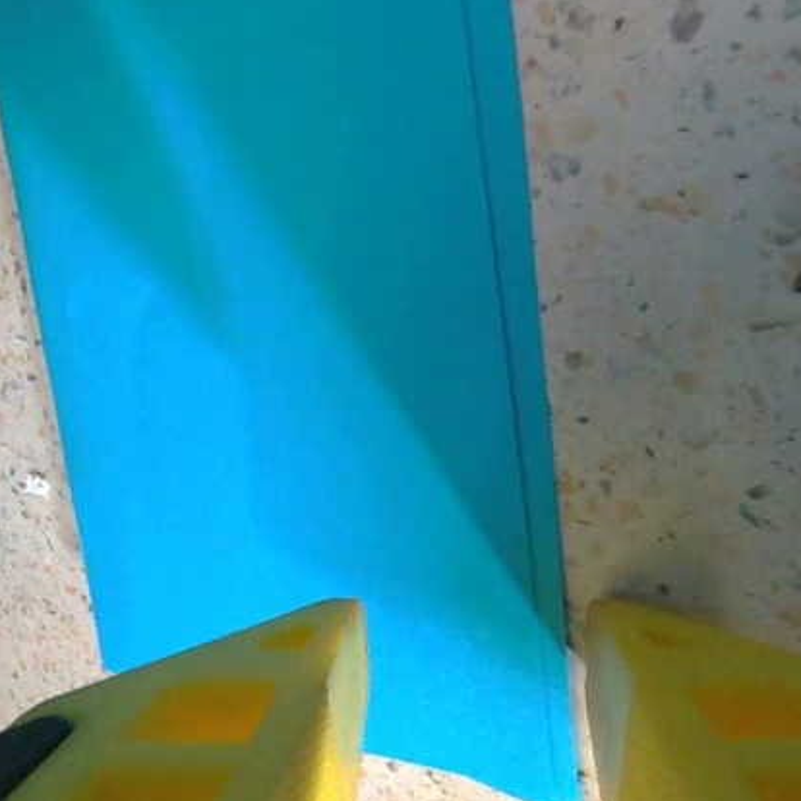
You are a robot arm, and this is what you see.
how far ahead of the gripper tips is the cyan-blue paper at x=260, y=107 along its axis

Roughly 38 millimeters ahead of the tips.

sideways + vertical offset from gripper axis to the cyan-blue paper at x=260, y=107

You'd move 29 millimeters left and 57 millimeters up.

